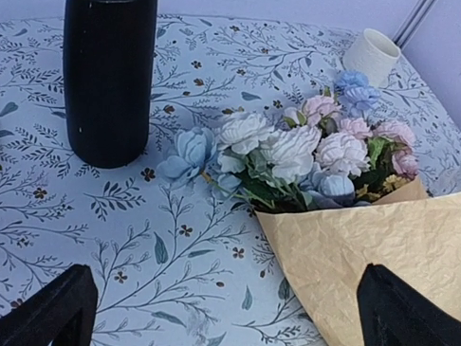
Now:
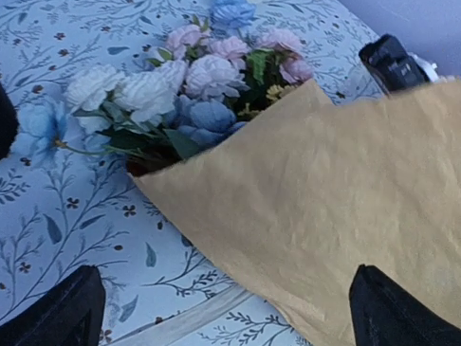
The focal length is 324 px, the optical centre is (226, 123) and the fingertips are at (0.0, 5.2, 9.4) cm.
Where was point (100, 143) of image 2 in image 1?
[232, 184]
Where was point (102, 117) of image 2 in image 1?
[242, 161]
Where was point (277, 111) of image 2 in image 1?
[395, 199]
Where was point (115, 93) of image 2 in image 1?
[263, 144]
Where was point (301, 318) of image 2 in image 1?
out of view
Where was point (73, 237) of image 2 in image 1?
[179, 263]
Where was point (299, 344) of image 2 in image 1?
out of view
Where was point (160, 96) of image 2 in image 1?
[300, 158]
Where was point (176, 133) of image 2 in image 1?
[310, 196]
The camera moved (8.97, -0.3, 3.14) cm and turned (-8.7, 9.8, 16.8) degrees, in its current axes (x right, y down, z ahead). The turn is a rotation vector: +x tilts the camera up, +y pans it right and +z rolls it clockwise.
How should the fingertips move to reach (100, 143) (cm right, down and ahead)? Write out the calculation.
In image 1: (232, 184)
Lens distortion: too large to triangulate
Depth by eye ≈ 31.8 cm
Right of the camera ≈ -13.2 cm
Down from the camera ≈ 2.0 cm
Offset = (right, down, depth) - fingertips = (-13.2, 2.0, 31.8) - (0.0, 5.2, 9.4) = (-13.2, -3.2, 22.4) cm
Between the fingers? no
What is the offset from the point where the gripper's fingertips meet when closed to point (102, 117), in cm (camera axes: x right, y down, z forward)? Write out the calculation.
In image 1: (242, 161)
Lens distortion: too large to triangulate
Depth by eye ≈ 32.1 cm
Right of the camera ≈ -12.9 cm
Down from the camera ≈ -0.7 cm
Offset = (right, down, depth) - fingertips = (-12.9, -0.7, 32.1) - (0.0, 5.2, 9.4) = (-12.9, -5.9, 22.7) cm
Between the fingers? no
